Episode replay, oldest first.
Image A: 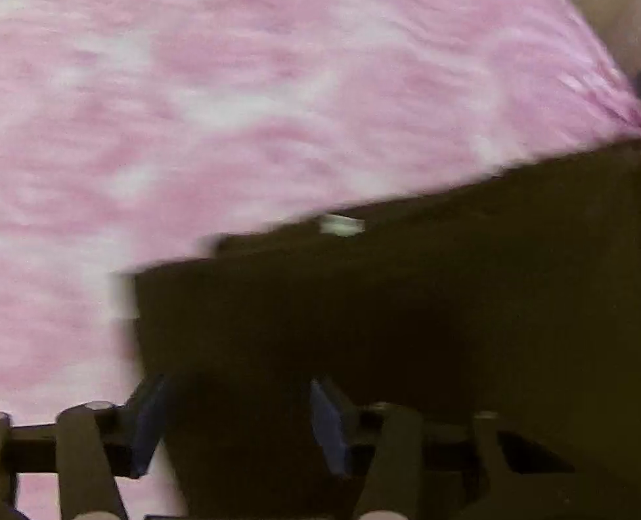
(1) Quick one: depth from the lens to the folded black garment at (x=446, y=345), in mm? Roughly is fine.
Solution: 213 mm.
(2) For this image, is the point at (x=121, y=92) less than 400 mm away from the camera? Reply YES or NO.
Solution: YES.
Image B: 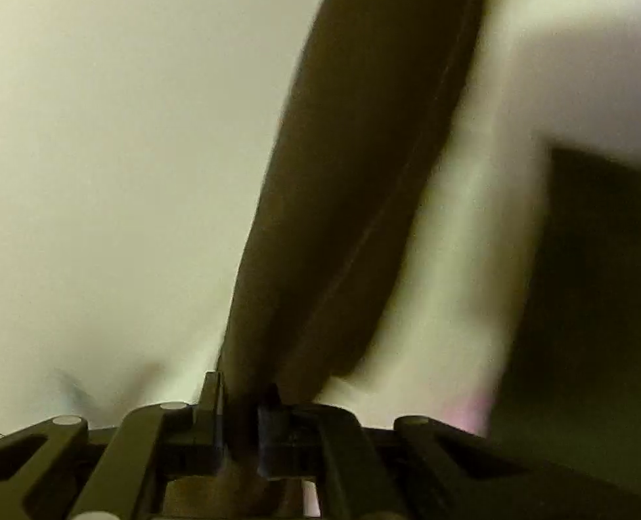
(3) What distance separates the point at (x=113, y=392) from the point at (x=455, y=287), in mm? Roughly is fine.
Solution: 585 mm.
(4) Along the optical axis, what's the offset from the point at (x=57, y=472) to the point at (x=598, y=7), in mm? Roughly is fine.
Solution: 243 mm.
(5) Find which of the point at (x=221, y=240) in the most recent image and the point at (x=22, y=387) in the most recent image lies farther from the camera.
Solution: The point at (x=22, y=387) in the most recent image.
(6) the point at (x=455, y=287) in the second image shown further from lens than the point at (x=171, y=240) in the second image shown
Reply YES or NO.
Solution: NO.
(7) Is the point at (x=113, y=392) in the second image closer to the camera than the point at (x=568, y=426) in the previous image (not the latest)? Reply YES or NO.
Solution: NO.
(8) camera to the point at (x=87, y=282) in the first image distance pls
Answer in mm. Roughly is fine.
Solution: 224 mm.
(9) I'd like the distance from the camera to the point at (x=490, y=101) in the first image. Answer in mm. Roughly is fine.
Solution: 282 mm.
